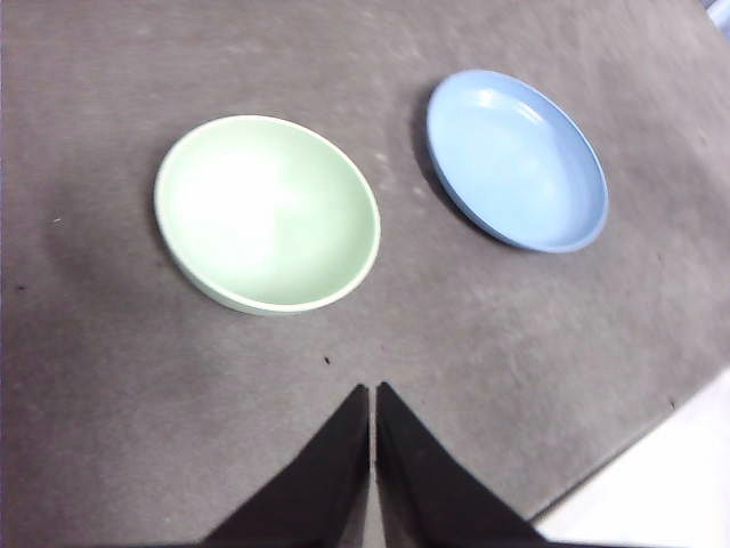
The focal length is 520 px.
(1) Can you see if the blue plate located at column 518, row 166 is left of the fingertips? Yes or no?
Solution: No.
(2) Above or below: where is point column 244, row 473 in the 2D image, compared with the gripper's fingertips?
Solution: Below.
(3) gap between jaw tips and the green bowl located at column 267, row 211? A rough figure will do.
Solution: 27 cm.
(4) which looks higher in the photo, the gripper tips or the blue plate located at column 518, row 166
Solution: The blue plate located at column 518, row 166.
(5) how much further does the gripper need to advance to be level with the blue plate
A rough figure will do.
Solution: 41 cm.
